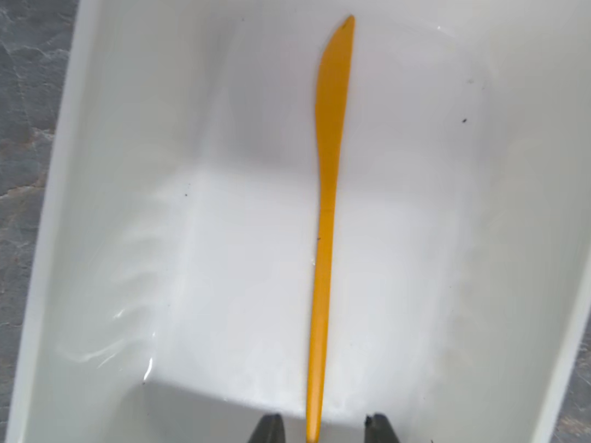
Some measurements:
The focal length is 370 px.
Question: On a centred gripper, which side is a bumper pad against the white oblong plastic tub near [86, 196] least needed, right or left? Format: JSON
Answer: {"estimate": "right"}

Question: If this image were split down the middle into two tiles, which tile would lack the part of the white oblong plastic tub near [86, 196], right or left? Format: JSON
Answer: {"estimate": "right"}

